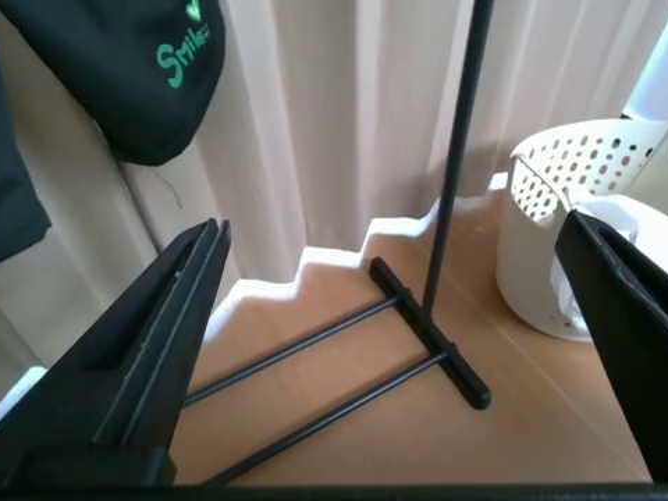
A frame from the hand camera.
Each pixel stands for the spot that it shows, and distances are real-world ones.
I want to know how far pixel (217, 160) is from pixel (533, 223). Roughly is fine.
Best guess: 22 inches.

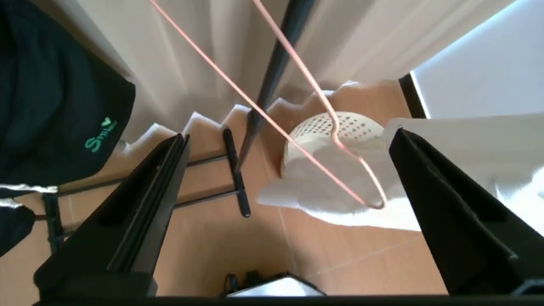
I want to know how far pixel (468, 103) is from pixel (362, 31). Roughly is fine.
Best guess: 27 inches.

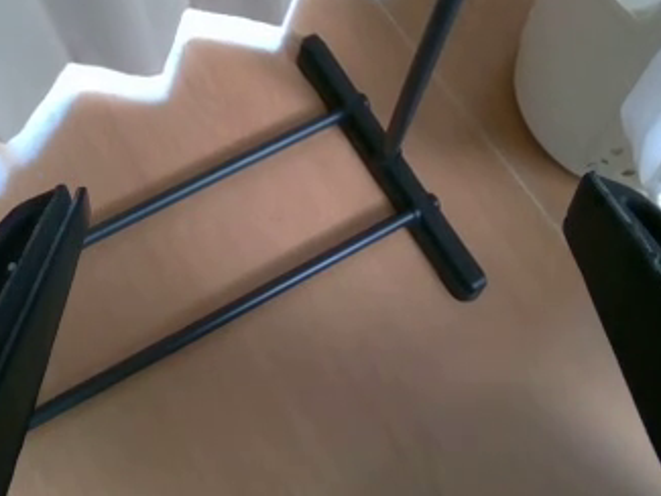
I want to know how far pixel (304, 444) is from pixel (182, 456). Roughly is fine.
Best guess: 5 inches.

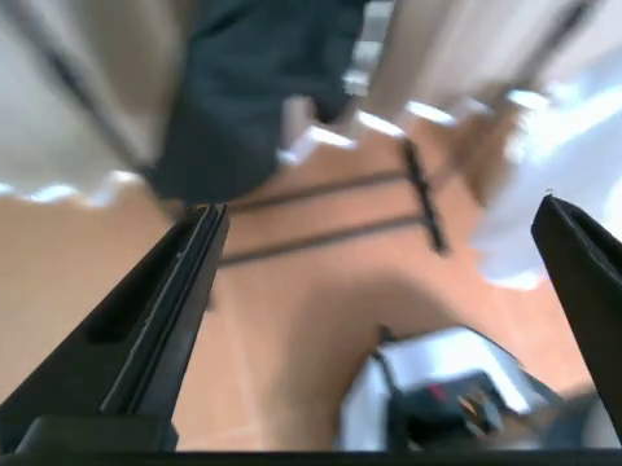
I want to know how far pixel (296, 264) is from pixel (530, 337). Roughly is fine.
Best guess: 31 inches.

